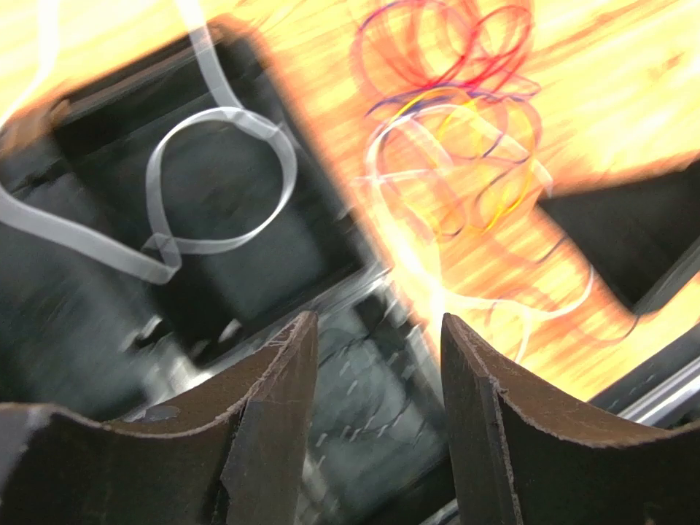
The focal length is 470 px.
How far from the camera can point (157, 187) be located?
308mm

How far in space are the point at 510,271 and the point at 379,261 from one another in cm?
14.5

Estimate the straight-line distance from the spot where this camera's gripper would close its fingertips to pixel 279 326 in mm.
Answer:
104

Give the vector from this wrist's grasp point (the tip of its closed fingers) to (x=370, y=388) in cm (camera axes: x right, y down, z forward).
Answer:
(0.5, 6.8, 18.3)

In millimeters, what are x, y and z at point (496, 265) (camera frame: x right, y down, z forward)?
(109, 2, 346)

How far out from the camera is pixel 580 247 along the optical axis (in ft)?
0.647

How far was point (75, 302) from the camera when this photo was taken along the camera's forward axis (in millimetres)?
303

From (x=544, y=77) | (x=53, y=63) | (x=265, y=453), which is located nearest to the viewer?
(x=265, y=453)

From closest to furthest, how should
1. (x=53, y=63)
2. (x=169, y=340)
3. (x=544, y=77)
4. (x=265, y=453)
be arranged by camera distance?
(x=265, y=453)
(x=169, y=340)
(x=53, y=63)
(x=544, y=77)

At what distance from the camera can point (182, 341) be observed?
239mm

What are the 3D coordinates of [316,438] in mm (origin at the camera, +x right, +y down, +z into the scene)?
(-22, 122, 328)

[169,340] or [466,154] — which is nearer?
[169,340]

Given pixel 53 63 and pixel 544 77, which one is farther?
pixel 544 77

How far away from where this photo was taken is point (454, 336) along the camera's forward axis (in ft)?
0.395

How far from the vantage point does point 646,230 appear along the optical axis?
175 millimetres

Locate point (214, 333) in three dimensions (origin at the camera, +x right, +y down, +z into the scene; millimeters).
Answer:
(-87, 46, 311)

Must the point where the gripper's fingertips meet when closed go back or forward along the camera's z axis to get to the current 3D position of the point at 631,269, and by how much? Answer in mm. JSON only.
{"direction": "forward", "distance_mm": 30}

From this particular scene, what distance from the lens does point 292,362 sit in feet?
0.338

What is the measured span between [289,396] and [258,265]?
0.222 meters

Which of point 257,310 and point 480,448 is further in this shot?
point 257,310

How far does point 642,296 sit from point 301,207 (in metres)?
0.210

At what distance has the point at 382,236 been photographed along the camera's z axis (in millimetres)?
333

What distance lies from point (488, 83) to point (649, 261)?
21.6cm

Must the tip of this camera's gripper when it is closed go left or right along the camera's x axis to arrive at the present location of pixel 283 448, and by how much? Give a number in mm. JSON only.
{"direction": "left", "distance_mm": 23}

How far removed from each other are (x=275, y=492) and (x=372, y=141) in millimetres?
275

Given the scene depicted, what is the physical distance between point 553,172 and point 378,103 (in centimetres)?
14.4

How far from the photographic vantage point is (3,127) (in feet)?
0.827
